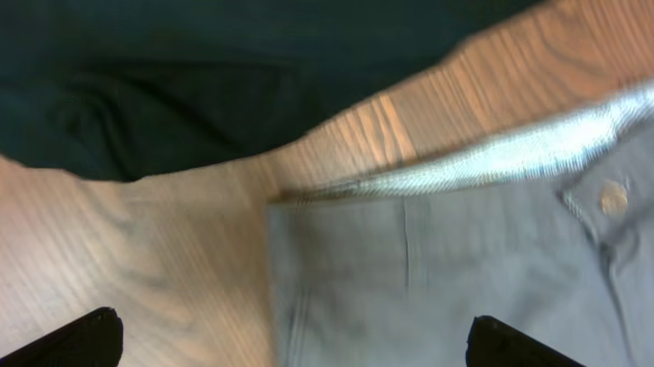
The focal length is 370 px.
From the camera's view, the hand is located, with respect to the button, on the left.
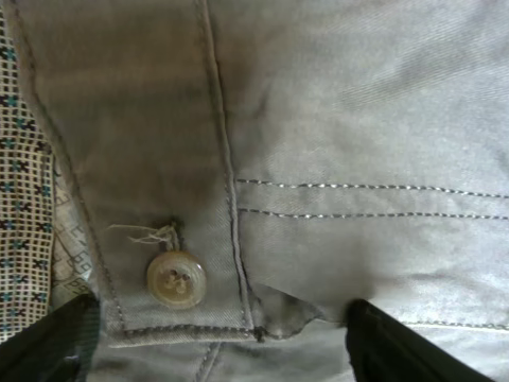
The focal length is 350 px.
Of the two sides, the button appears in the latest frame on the left.
